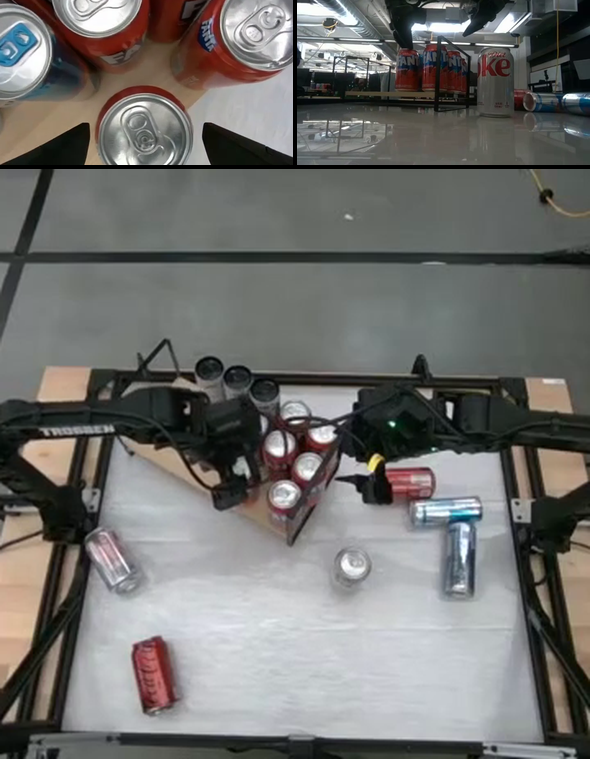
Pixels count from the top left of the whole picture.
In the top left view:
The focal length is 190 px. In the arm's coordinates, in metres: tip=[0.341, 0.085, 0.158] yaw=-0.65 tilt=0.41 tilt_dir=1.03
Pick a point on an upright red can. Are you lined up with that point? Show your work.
Upright red can: at (142, 135)
Where the gripper would land: (144, 130)
Offset right in the image ≈ -0.002 m
Offset up in the image ≈ -0.001 m
Image right, in the arm's axes = (cos(yaw), sin(yaw)) = (cos(-0.65), sin(-0.65)) = (0.796, -0.605)
Image up, in the arm's axes = (-sin(yaw), cos(yaw)) = (0.605, 0.796)
Move = offset right * image right + offset up * image up = -0.002 * (0.796, -0.605) + (-0.001) * (0.605, 0.796) = (-0.002, 0.000) m
Goal = tip + move = (0.341, 0.085) + (-0.002, 0.000) = (0.339, 0.085) m
Length of the move = sqrt((-0.002)^2 + 0.000^2) = 0.002 m
Lined up (within 0.02 m)? 0.002 < 0.02, so yes
